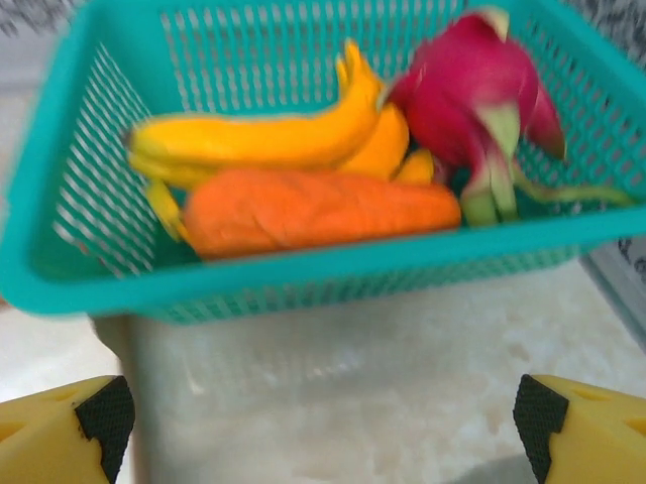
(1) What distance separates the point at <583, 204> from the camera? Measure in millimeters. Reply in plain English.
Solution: Looking through the camera, the point at <583, 204> is about 254 mm away.
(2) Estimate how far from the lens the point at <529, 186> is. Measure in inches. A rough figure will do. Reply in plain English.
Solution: From the lens, the point at <529, 186> is about 10 in away.
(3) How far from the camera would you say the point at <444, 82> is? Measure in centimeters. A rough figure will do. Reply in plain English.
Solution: The point at <444, 82> has a depth from the camera of 26 cm.
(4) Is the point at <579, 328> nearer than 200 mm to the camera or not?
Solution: No.
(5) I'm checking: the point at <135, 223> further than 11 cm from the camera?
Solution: Yes.
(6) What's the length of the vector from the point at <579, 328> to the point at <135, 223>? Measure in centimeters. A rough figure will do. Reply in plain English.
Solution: distance from the point at <579, 328> to the point at <135, 223> is roughly 30 cm
